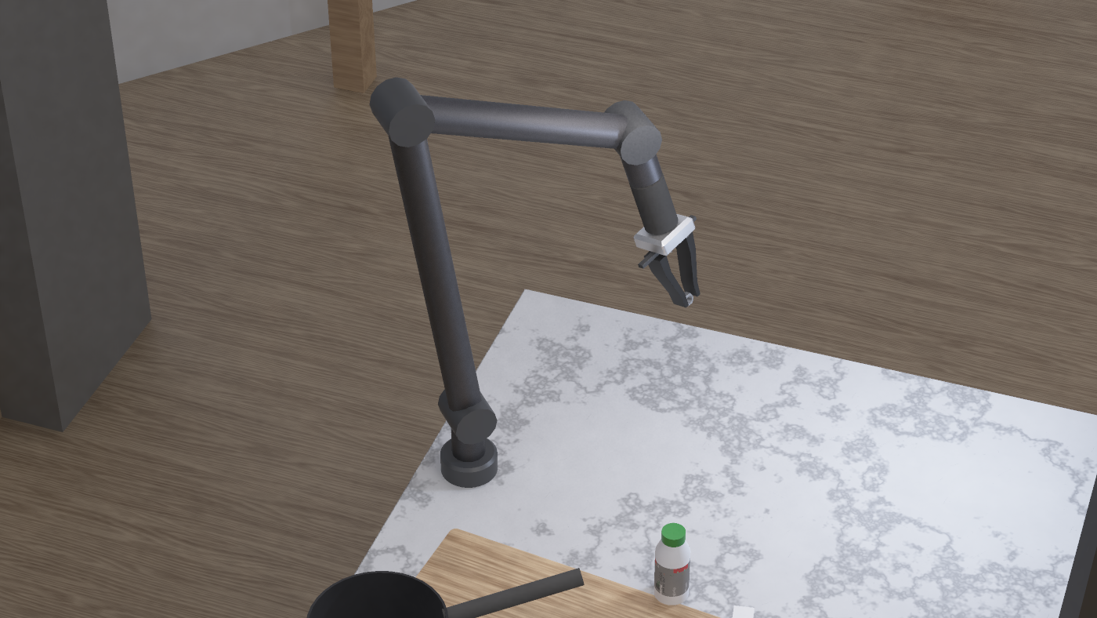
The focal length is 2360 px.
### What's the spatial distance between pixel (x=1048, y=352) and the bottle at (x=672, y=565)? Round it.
Pixel (x=1048, y=352) and the bottle at (x=672, y=565) are 1.8m apart.

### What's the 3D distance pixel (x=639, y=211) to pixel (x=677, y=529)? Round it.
In the real scene, pixel (x=639, y=211) and pixel (x=677, y=529) are separated by 0.4m, point to point.

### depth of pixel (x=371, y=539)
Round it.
From where the picture was taken, pixel (x=371, y=539) is about 4.1m away.

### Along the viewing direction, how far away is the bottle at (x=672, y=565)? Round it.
Along the camera's viewing axis, the bottle at (x=672, y=565) is 2.9m out.

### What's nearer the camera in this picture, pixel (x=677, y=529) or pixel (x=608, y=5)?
Of pixel (x=608, y=5) and pixel (x=677, y=529), the one nearer the lens is pixel (x=677, y=529).

